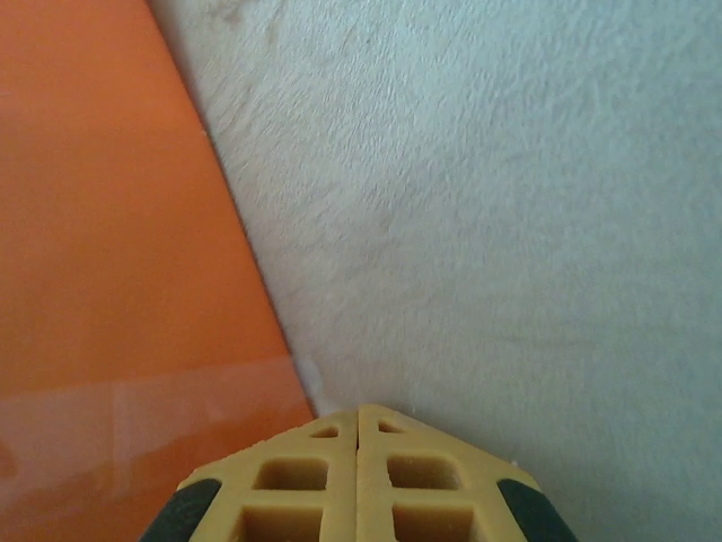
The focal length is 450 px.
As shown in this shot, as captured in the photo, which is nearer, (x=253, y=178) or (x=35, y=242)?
(x=35, y=242)

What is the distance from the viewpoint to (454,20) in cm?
6.5

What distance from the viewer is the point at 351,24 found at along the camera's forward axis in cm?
7.5

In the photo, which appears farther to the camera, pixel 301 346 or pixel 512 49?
pixel 301 346

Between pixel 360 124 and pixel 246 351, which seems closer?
pixel 360 124

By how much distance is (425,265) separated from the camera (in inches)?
3.11

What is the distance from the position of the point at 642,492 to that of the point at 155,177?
0.105 m

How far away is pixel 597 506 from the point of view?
7.1cm

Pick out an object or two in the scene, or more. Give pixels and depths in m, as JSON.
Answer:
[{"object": "paper", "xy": [102, 225], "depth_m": 0.085}]

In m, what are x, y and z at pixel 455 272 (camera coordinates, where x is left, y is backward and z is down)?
(-0.017, -0.076, 0.001)

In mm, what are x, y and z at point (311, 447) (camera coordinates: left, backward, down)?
(8, -74, 30)

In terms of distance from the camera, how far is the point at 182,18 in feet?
0.328

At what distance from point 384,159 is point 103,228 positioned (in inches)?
2.18

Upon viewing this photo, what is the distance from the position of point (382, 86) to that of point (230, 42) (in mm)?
40

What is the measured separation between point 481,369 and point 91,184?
3.18 inches

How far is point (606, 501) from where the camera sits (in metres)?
0.070

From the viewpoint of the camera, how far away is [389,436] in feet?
0.254

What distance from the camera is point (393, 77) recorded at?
0.240 feet
